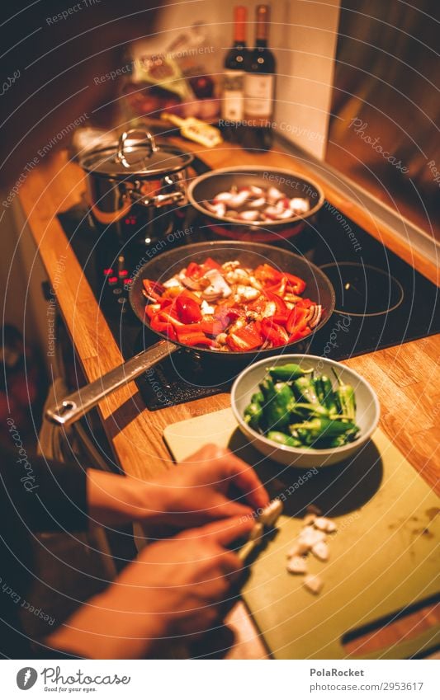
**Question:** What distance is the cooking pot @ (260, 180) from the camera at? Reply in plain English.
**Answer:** 1.28 metres from the camera.

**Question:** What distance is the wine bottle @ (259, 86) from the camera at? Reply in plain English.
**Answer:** 1.49 metres from the camera.

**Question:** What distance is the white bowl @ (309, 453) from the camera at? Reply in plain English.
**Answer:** 0.74 metres from the camera.

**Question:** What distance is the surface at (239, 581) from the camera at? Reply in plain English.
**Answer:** 0.72 metres from the camera.

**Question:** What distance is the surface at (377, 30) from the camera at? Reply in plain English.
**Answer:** 1.22 metres from the camera.

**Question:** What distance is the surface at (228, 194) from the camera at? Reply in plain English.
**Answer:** 1.24 metres from the camera.

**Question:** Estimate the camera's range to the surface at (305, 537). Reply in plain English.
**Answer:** 0.75 metres, roughly.

